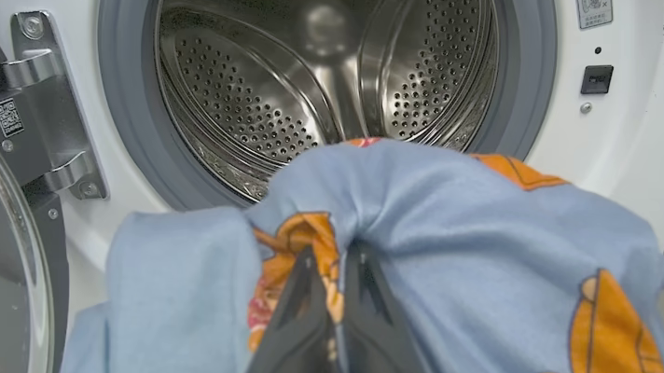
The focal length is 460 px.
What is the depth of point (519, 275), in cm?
8.9
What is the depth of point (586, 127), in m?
0.36
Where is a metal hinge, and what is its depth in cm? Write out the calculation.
Location: (36, 72)
Endpoints: (16, 13), (76, 196)
Size in pixels = √((76 − 16)² + (196 − 13)²) = 193 px
True size ≈ 13.0 cm
Depth = focal length × true size / size in pixels = 460 × 13.0 / 193 = 31.0 cm
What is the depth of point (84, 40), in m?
0.30
